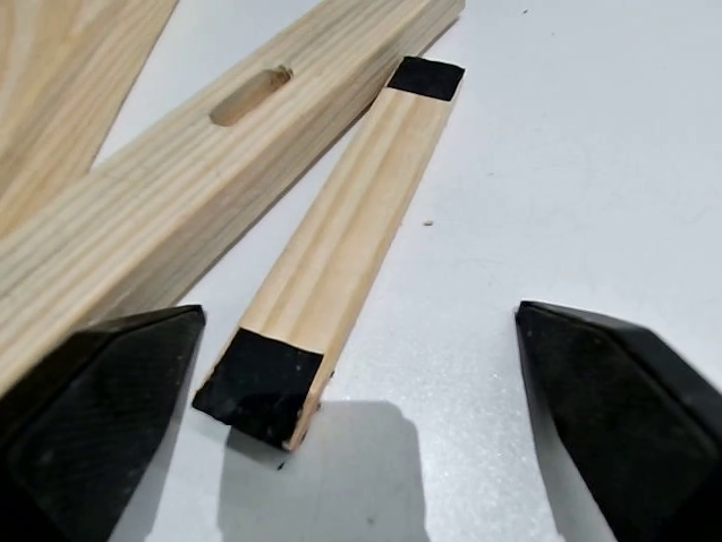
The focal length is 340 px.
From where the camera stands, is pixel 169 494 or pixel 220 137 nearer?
pixel 169 494

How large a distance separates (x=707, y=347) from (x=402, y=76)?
122 millimetres

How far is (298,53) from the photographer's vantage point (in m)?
0.12

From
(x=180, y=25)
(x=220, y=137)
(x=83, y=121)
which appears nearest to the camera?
(x=220, y=137)

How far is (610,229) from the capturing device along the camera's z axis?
4.18 inches

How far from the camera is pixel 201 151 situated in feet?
0.33

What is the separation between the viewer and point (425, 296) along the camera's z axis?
0.324 feet

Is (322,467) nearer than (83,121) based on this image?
Yes

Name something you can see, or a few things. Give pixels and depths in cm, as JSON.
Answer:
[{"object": "short bar", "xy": [339, 242], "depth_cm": 9.3}, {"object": "long slotted leg", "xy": [192, 181], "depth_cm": 9.6}]

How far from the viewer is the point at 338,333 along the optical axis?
0.08 metres

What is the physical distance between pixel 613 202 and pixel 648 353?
7.0 centimetres

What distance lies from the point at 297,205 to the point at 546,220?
80 mm

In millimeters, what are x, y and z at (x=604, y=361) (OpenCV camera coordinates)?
(46, 17, 64)

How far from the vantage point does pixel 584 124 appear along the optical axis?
125 millimetres

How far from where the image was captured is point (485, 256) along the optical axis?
0.10m

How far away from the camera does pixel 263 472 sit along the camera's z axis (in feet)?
0.26

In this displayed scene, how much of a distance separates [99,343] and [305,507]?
0.06 m

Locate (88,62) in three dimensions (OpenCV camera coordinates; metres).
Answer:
(-0.118, -0.090, 0.153)
